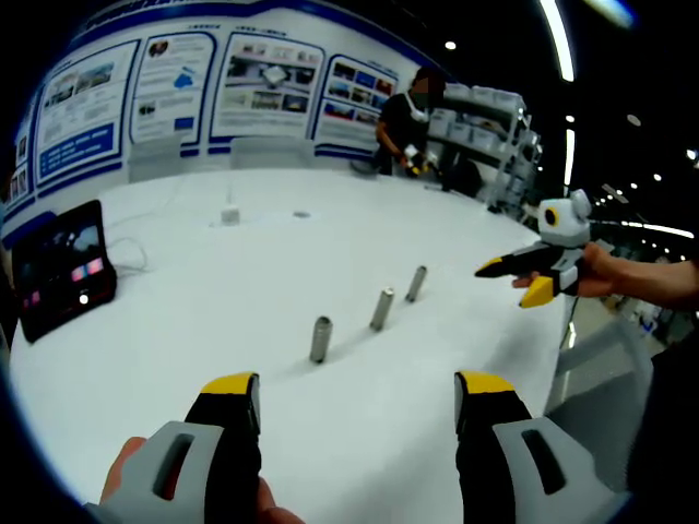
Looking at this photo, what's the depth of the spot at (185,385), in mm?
150 mm from the camera.

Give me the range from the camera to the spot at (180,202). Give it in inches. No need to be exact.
Close to 19 in.

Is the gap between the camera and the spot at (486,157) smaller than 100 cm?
No.

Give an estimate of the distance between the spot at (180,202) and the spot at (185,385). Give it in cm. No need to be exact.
I'd say 53 cm.

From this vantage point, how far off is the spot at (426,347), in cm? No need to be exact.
Somewhere near 26 cm.

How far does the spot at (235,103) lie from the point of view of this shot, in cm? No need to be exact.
Around 140 cm.

